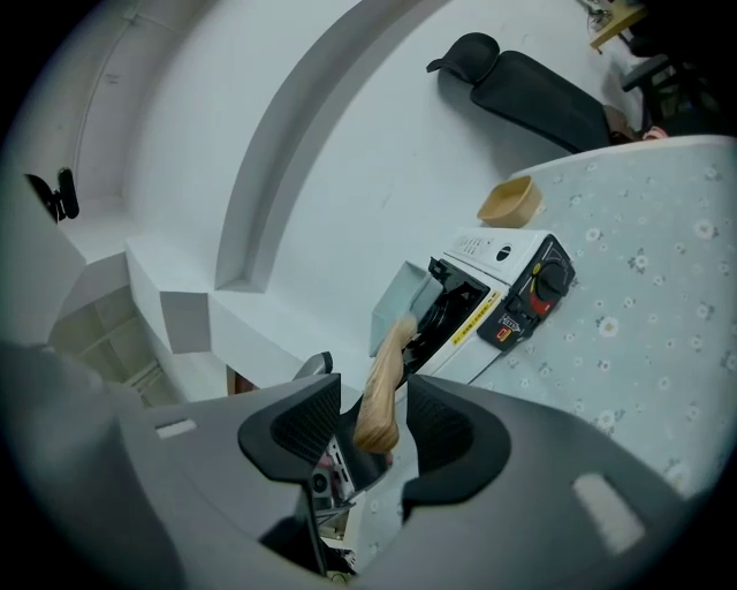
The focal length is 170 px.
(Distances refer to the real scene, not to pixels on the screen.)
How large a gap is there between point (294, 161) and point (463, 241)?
598 mm

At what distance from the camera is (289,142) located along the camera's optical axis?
0.467 meters

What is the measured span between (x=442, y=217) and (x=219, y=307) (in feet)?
2.824

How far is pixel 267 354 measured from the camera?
1.921ft

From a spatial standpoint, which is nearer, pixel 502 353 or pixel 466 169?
pixel 502 353

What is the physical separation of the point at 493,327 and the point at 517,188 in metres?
0.358

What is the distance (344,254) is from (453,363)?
492 mm

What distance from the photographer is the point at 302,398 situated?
2.84 inches

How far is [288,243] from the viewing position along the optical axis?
23.84 inches

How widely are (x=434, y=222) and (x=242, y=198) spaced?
641 mm

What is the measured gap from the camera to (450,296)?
0.727 ft

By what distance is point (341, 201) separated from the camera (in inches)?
20.73

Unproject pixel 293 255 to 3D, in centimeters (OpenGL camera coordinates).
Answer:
(-29.1, 13.9, -62.0)

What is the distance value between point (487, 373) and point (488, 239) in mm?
191

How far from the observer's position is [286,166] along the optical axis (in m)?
0.502

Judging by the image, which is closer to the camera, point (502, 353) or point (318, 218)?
point (502, 353)

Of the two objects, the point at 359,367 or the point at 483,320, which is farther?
the point at 359,367

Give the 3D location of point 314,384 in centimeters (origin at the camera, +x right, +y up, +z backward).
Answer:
(-3.0, -5.1, -8.7)

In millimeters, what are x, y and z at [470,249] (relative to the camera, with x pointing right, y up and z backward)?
(168, 71, -263)

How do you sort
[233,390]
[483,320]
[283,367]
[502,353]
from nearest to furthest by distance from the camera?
[483,320]
[502,353]
[283,367]
[233,390]

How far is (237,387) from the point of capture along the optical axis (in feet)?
3.534

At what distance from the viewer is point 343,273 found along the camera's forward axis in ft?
2.020

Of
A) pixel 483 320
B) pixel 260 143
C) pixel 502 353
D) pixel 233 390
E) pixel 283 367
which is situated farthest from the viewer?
pixel 233 390
